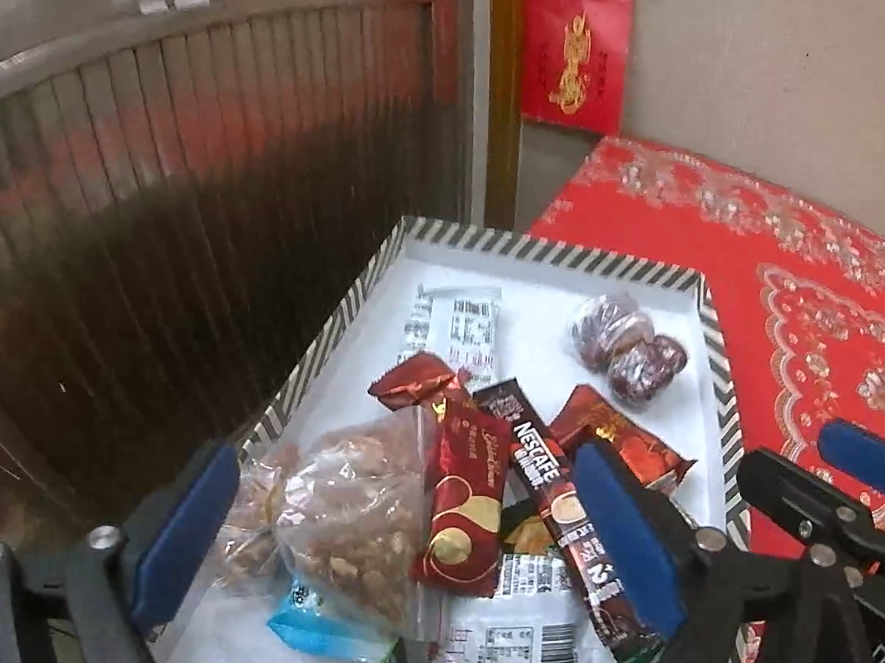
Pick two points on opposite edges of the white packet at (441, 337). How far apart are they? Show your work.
Physical size ≈ 5.2 cm
Endpoints: (405, 336), (494, 339)
Size in the image = √((494 − 405)² + (339 − 336)²) = 89 px
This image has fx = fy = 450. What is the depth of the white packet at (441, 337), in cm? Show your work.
Depth = focal length × physical size / size in the image = 450 × 5.2 / 89 = 26.3 cm
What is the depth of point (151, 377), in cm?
34.1
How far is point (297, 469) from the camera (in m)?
0.152
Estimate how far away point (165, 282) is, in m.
0.330
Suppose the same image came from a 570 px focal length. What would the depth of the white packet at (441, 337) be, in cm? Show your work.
Depth = focal length × physical size / size in the image = 570 × 5.2 / 89 = 33.3 cm
